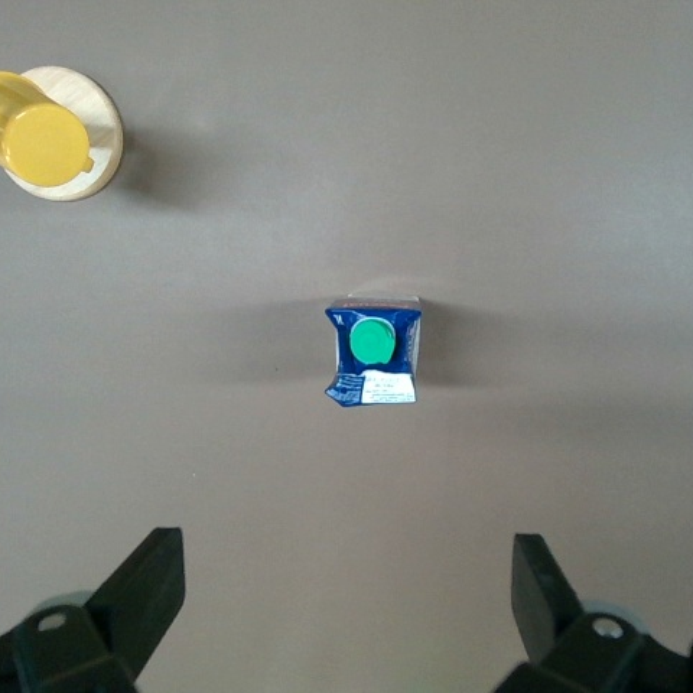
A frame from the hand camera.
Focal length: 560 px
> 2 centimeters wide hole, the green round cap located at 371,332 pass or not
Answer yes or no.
No
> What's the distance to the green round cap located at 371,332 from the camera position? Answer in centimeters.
The green round cap located at 371,332 sits about 39.2 centimeters away.
